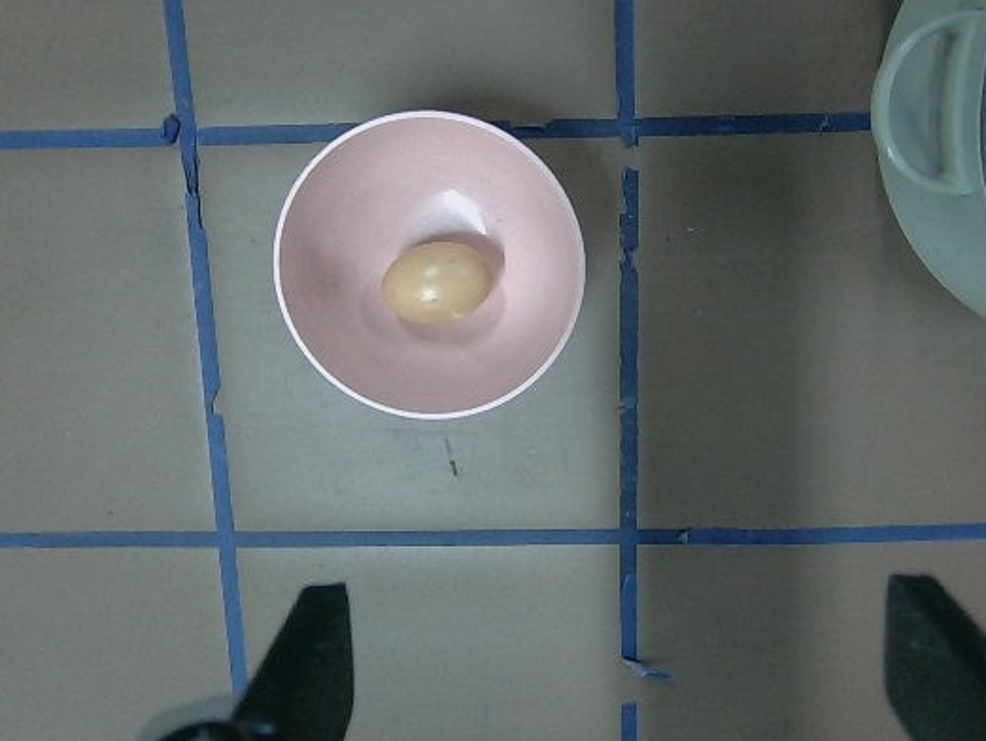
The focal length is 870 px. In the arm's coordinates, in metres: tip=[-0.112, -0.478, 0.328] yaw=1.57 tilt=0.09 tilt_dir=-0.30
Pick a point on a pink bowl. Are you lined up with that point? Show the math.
Pink bowl: pixel (414, 178)
Going straight down, the gripper lands at: (585, 307)
Offset right in the picture ≈ -0.090 m
Offset up in the picture ≈ 0.056 m
Picture right, in the arm's axes = (cos(yaw), sin(yaw)) = (cos(1.57), sin(1.57)) = (0.001, 1.000)
Picture up, in the arm's axes = (-sin(yaw), cos(yaw)) = (-1.000, 0.001)
Move = offset right × picture right + offset up × picture up = -0.090 × (0.001, 1.000) + 0.056 × (-1.000, 0.001) = (-0.056, -0.090) m
Target = tip + move = (-0.112, -0.478) + (-0.056, -0.090) = (-0.168, -0.568) m
Distance to move = √((-0.056)² + (-0.090)²) = 0.106 m
Lined up (within 0.02 m)? 0.106 ≥ 0.02, so no
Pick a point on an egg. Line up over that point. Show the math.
Egg: pixel (439, 278)
Going straight down, the gripper lands at: (585, 307)
Offset right in the picture ≈ -0.074 m
Offset up in the picture ≈ 0.007 m
Picture right, in the arm's axes = (cos(yaw), sin(yaw)) = (cos(1.57), sin(1.57)) = (0.001, 1.000)
Picture up, in the arm's axes = (-sin(yaw), cos(yaw)) = (-1.000, 0.001)
Move = offset right × picture right + offset up × picture up = -0.074 × (0.001, 1.000) + 0.007 × (-1.000, 0.001) = (-0.007, -0.074) m
Target = tip + move = (-0.112, -0.478) + (-0.007, -0.074) = (-0.119, -0.552) m
Distance to move = √((-0.007)² + (-0.074)²) = 0.074 m
Lined up to begin with (within 0.02 m)? 0.074 ≥ 0.02, so no
